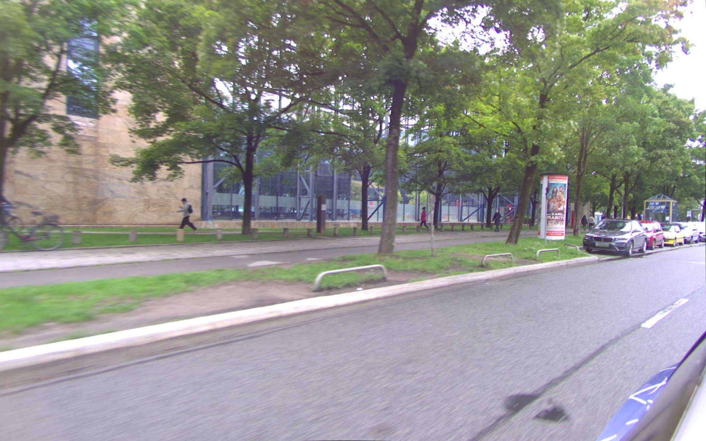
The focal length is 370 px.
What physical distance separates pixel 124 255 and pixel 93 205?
1452 centimetres

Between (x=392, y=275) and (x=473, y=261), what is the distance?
12.0 feet

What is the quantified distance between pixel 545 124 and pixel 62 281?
52.0 feet

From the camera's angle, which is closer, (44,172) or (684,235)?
(44,172)

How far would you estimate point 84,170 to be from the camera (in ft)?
67.5

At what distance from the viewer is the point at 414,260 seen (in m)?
10.1

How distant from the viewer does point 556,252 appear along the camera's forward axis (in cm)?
1434

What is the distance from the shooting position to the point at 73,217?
66.8 feet

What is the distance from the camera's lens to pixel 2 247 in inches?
353

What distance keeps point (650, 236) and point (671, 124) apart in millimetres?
11391

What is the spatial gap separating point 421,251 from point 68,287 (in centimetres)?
989

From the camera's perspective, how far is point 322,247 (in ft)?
43.1

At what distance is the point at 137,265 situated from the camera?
836cm

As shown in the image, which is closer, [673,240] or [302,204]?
[673,240]

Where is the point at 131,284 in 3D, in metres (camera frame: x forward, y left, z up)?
(6.34, 3.76, -1.15)

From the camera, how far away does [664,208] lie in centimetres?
4090

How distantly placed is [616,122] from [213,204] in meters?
26.3

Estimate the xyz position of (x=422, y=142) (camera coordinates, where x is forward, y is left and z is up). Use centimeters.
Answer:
(2532, -513, 497)

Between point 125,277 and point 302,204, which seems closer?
point 125,277

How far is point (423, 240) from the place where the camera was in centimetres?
1774

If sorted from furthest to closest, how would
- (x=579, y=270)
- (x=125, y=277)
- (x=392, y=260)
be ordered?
1. (x=579, y=270)
2. (x=392, y=260)
3. (x=125, y=277)

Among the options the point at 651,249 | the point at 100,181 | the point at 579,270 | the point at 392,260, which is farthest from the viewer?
the point at 100,181

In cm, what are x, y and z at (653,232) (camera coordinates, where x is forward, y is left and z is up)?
(1949, -1630, -84)
